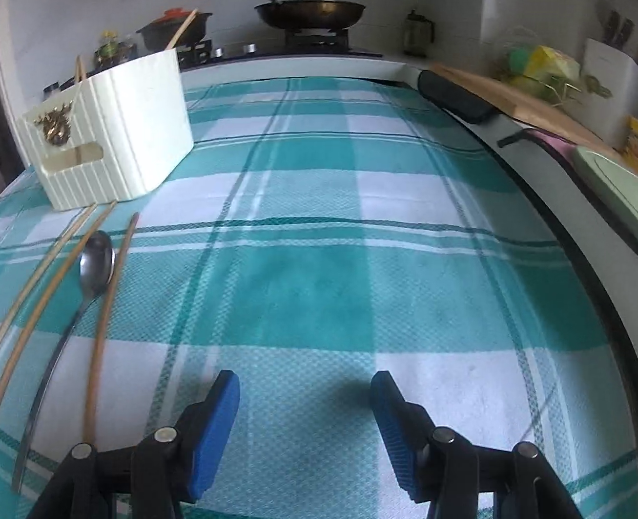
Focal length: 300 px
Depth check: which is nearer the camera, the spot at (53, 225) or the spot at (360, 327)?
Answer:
The spot at (360, 327).
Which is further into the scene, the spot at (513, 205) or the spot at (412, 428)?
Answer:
The spot at (513, 205).
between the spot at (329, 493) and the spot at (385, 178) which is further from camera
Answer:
The spot at (385, 178).
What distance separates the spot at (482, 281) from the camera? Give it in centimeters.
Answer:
16.3 cm.
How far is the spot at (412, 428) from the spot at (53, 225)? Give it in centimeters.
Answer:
34.7 cm.
